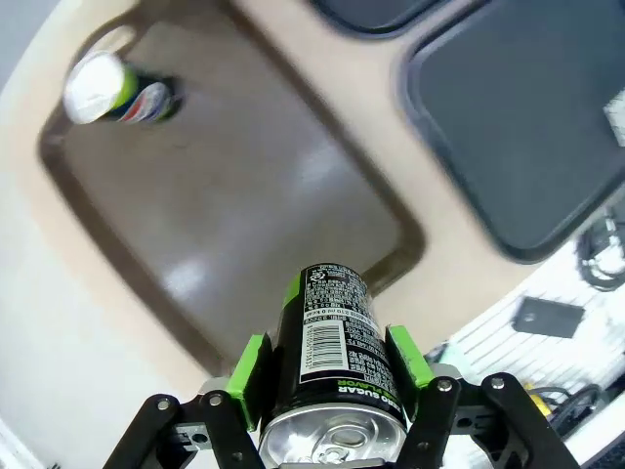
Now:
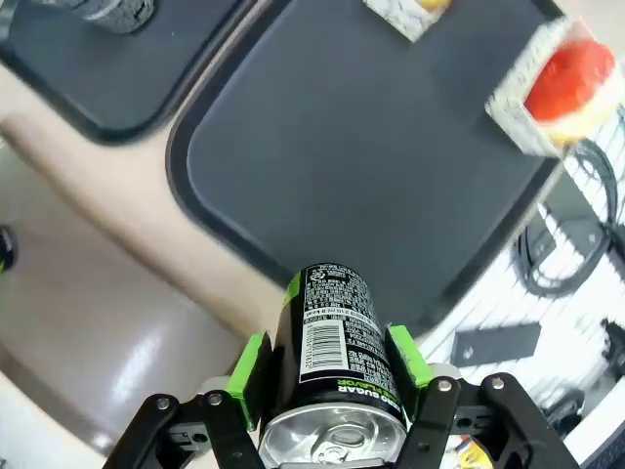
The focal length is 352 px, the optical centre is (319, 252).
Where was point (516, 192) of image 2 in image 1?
[612, 174]
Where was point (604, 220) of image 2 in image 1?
out of view
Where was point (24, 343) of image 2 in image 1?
[134, 204]
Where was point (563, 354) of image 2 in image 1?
[593, 347]
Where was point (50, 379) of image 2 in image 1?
[149, 250]
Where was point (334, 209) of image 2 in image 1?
[504, 143]
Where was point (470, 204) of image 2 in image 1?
[585, 172]
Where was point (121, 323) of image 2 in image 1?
[282, 195]
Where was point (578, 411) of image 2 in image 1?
[592, 407]
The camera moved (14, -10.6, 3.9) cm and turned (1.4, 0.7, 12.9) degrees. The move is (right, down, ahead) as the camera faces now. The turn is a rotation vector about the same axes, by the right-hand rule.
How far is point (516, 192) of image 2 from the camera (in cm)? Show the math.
Match in image 1: (612, 174)
Lens distortion: too large to triangulate
Depth ~ 27.3 cm
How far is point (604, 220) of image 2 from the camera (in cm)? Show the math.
Match in image 1: out of view, so can't triangulate
Depth ~ 43.8 cm
